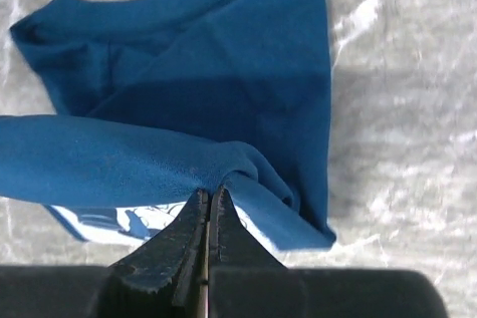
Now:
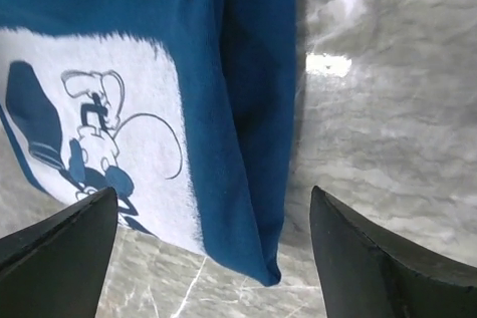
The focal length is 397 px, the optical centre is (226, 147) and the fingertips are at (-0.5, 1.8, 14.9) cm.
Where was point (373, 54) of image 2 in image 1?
[383, 45]
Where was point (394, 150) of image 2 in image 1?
[405, 113]
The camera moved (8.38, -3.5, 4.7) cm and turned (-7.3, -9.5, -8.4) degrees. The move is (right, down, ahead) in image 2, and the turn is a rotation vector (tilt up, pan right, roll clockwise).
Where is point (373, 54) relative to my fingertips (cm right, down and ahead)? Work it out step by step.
Match in image 1: (383, 45)
Lens distortion: small
Corrected for the turn = (383, 45) rotated by (7.3, 9.5, 8.4) degrees = (493, 10)
Disparity in x = 493 - 373 = 120 px
Pixels from centre = 493 - 226 = 267 px
Depth = (focal length * move right - pixels from centre * move ahead) / disparity = (397 * 8.38 - 267 * 4.7) / 120 = (3326.86 - 1254.9) / 120 = 2071.96 / 120 = 17.3 cm
Right of the camera = (x - centre x) * depth / focal length = (373 - 226) * 17.3 / 397 = 6.4 cm
Down from the camera = (y - centre y) * depth / focal length = (54 - 147) * 17.3 / 397 = -4.1 cm
From the fingertips = (right, down, depth) - fingertips = (6.4, -4.1, 17.3) - (-0.5, 1.8, 14.9) = (6.9, -5.9, 2.4) cm
Between the fingers? no
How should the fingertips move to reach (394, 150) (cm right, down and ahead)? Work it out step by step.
Match in image 1: (405, 113)
Lens distortion: small
Corrected for the turn = (405, 113) rotated by (7.3, 9.5, 8.4) degrees = (503, 90)
Disparity in x = 503 - 394 = 109 px
Pixels from centre = 503 - 226 = 277 px
Depth = (focal length * move right - pixels from centre * move ahead) / disparity = (397 * 8.38 - 277 * 4.7) / 109 = (3326.86 - 1301.9) / 109 = 2024.96 / 109 = 18.6 cm
Right of the camera = (x - centre x) * depth / focal length = (394 - 226) * 18.6 / 397 = 7.9 cm
Down from the camera = (y - centre y) * depth / focal length = (150 - 147) * 18.6 / 397 = 0.1 cm
From the fingertips = (right, down, depth) - fingertips = (7.9, 0.1, 18.6) - (-0.5, 1.8, 14.9) = (8.4, -1.7, 3.7) cm
Between the fingers? no
